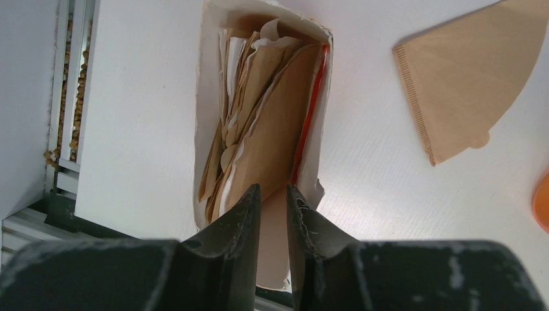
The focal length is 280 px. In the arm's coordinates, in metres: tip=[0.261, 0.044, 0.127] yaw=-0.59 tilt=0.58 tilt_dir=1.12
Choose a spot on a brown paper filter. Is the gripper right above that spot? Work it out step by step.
Brown paper filter: pixel (465, 64)
Spot straight below the gripper: (285, 138)
Gap right in the picture ≈ 0.148 m
Gap up in the picture ≈ 0.065 m
Picture right, in the arm's axes = (cos(yaw), sin(yaw)) = (cos(-0.59), sin(-0.59)) = (0.831, -0.556)
Picture up, in the arm's axes = (-sin(yaw), cos(yaw)) = (0.556, 0.831)
Move = gap right × picture right + gap up × picture up = 0.148 × (0.831, -0.556) + 0.065 × (0.556, 0.831) = (0.159, -0.028) m
Target = tip + move = (0.261, 0.044) + (0.159, -0.028) = (0.420, 0.016) m
Distance to move = √(0.159² + (-0.028)²) = 0.161 m
Lined up (within 0.02 m)? 0.161 ≥ 0.02, so no
